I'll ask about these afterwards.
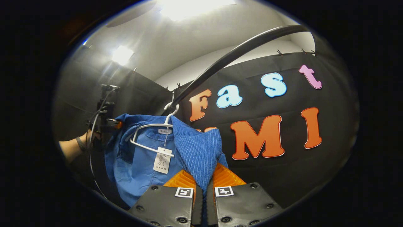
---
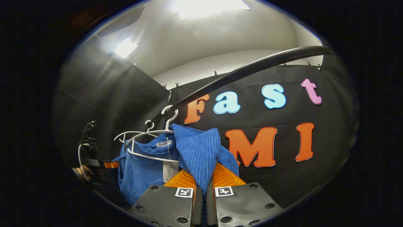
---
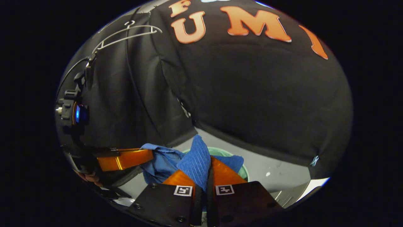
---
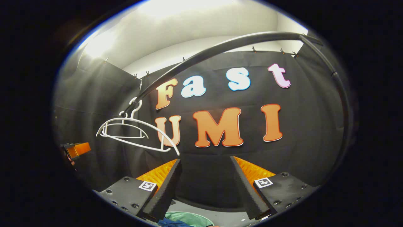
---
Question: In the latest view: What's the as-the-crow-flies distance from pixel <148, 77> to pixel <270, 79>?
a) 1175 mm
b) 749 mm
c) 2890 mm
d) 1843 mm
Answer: a) 1175 mm

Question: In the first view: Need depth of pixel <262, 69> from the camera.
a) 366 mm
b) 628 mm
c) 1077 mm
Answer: b) 628 mm

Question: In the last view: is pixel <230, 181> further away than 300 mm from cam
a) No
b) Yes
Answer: b) Yes

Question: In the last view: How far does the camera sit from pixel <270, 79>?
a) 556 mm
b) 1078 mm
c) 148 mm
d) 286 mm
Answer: a) 556 mm

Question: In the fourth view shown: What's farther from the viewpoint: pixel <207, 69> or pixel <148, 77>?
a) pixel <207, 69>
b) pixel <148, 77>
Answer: b) pixel <148, 77>

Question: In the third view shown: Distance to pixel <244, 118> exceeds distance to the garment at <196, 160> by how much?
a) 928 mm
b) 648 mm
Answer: b) 648 mm

